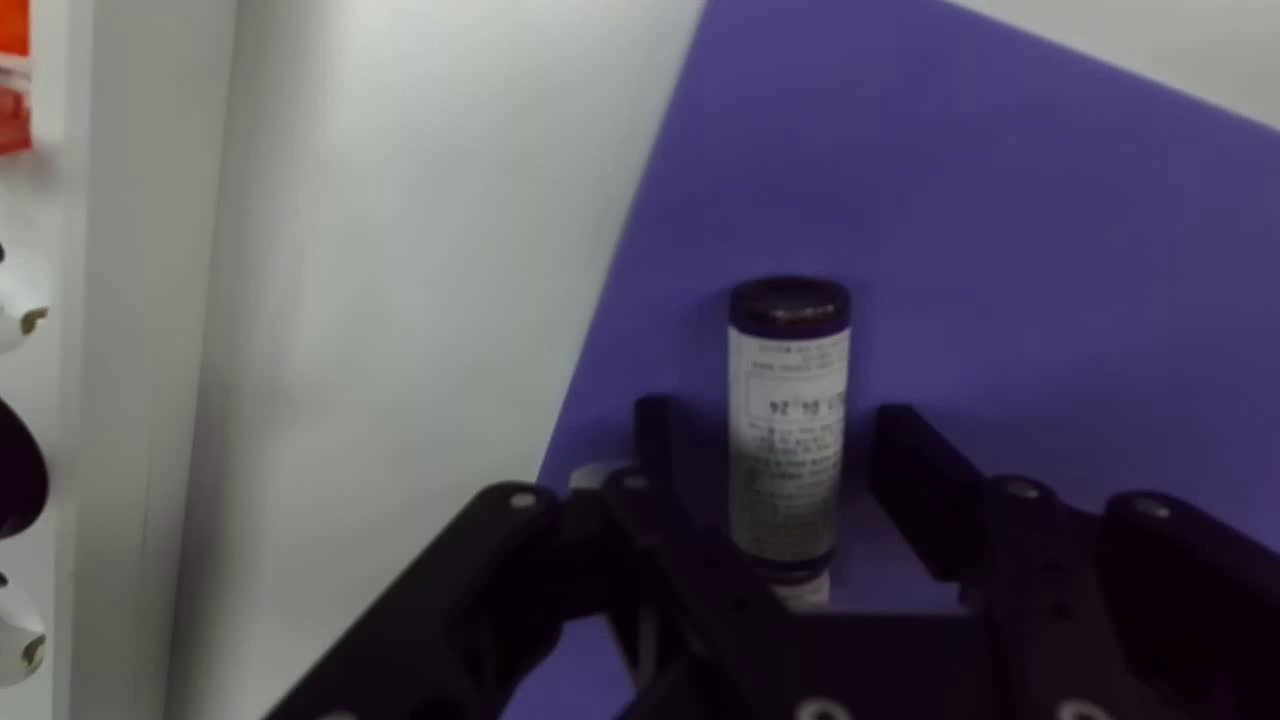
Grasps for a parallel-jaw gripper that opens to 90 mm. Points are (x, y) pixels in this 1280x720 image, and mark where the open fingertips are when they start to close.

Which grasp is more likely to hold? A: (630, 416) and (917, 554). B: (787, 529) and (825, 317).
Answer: A

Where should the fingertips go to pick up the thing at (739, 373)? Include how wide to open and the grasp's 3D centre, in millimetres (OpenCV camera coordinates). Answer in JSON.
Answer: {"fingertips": [[675, 429], [880, 431]], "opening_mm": 45, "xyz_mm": [30, 15, 164]}

